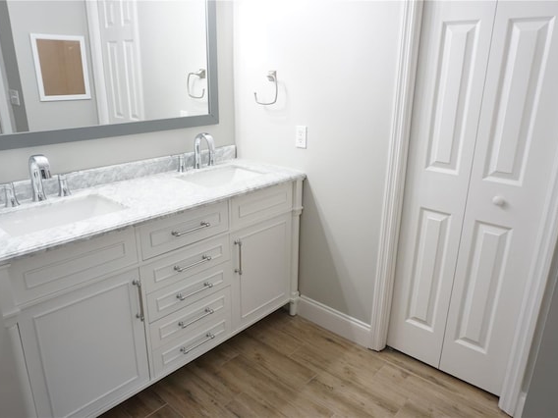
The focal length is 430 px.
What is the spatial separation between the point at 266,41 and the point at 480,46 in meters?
1.12

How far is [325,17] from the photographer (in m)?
2.10

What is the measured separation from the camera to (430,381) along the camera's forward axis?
2.11m

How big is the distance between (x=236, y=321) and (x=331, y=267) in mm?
609

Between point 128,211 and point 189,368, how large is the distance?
3.08 feet

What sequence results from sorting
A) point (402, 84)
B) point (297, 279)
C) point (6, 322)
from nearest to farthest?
point (6, 322) < point (402, 84) < point (297, 279)

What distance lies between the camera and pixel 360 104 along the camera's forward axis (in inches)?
81.9

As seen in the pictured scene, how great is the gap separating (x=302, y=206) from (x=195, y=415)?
47.4 inches

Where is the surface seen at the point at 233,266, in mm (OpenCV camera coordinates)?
(-230, 289, 2154)

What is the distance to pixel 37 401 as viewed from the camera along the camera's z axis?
4.96 ft

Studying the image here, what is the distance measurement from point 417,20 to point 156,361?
185 centimetres

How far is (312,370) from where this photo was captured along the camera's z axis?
2.18 meters

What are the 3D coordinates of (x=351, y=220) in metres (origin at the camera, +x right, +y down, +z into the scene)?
(0.38, 0.06, 2.27)

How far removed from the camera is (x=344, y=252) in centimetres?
235

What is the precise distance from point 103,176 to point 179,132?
1.66 feet

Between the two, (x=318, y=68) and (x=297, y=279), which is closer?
(x=318, y=68)

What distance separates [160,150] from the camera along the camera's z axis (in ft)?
7.61

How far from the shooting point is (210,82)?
96.5 inches

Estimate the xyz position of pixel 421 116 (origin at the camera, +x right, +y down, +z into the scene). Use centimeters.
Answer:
(65, -42, 194)

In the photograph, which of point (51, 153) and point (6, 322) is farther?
point (51, 153)

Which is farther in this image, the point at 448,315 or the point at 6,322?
the point at 448,315

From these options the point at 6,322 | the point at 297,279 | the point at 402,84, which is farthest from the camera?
the point at 297,279

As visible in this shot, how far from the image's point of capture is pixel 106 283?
1.62 metres
